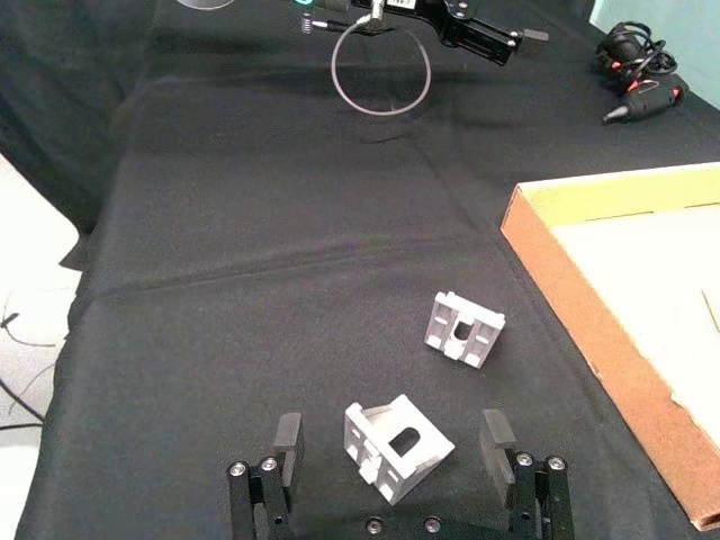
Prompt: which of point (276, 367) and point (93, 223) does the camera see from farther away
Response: point (93, 223)

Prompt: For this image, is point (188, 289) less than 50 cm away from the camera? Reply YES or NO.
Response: YES

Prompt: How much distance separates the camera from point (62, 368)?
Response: 23.0 cm

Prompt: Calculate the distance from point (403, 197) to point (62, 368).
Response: 24.2 cm

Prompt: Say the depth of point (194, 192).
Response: 32.5 cm

